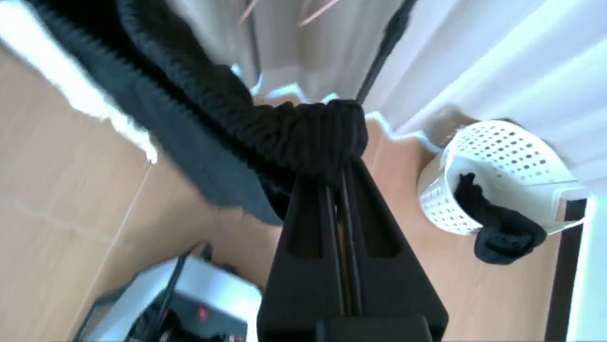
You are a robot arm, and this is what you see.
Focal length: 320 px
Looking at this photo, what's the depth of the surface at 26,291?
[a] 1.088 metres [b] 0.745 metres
[a]
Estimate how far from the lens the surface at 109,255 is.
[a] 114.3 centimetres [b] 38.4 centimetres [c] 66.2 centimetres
[a]
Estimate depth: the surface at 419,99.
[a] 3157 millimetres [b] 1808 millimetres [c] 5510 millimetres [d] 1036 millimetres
[d]
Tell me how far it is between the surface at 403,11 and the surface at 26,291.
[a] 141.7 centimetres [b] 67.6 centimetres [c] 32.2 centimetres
[a]
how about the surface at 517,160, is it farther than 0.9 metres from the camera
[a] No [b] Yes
[b]
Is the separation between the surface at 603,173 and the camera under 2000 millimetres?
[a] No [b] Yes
[b]
